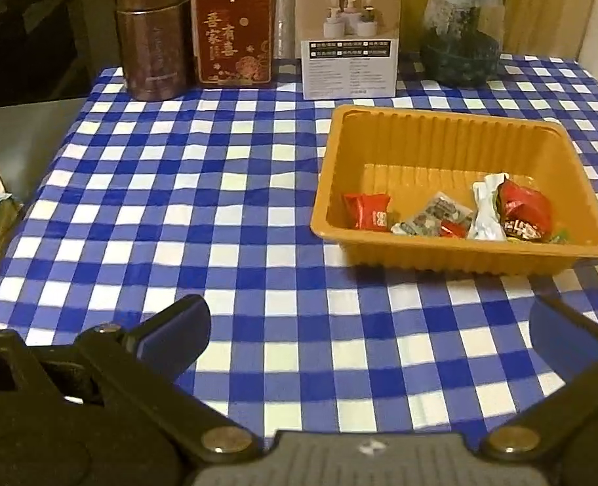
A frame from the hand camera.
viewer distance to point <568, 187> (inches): 17.6
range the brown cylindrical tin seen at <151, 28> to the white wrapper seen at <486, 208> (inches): 18.8
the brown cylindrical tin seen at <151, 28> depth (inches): 23.2
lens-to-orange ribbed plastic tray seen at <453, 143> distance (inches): 20.7
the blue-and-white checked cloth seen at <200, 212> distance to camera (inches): 19.9
